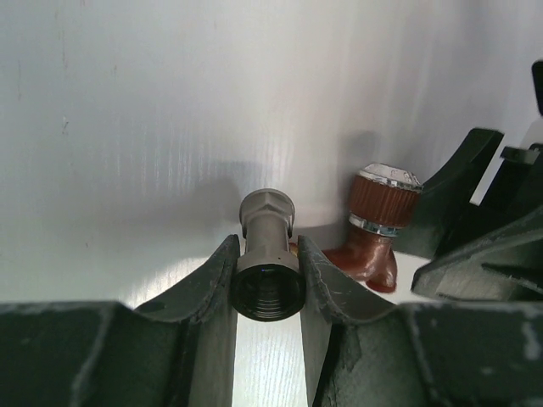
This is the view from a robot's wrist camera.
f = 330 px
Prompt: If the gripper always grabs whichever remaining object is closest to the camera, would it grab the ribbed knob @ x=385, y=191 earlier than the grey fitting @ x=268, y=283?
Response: no

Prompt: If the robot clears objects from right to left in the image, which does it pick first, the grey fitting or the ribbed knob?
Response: the ribbed knob

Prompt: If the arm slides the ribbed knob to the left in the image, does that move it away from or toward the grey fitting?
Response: toward

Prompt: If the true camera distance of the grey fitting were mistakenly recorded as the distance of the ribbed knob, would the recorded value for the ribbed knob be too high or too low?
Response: too low

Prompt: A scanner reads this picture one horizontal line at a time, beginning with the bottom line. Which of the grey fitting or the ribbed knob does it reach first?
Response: the grey fitting

